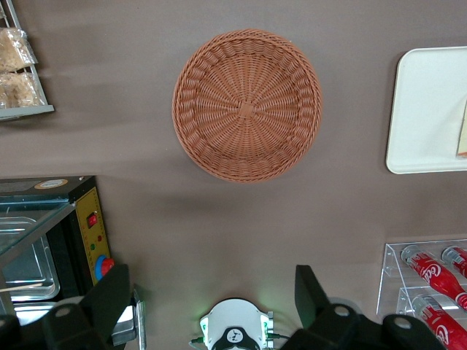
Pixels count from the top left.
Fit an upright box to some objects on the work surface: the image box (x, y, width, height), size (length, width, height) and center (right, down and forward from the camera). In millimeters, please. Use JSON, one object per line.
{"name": "round wicker basket", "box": [172, 29, 150, 154], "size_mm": [284, 283, 62], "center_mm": [28, -131, 582]}

